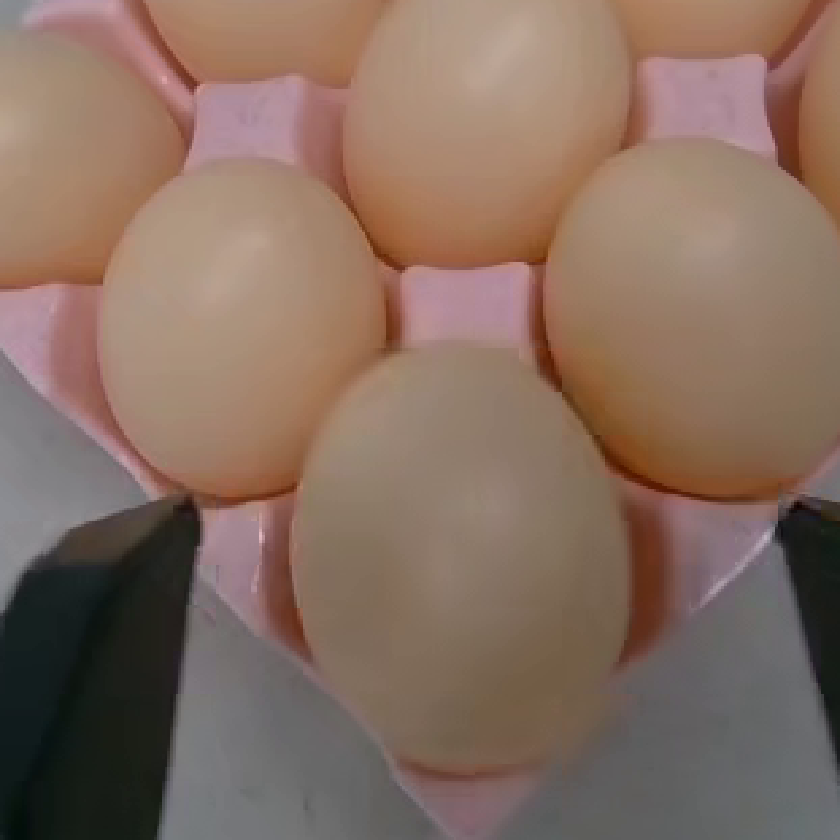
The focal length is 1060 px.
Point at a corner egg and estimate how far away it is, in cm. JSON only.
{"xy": [460, 555], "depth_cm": 10.2}
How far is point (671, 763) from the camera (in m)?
0.142
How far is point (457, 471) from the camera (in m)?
0.104
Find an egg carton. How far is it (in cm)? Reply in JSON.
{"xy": [468, 306], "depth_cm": 13.3}
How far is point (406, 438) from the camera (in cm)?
10.7
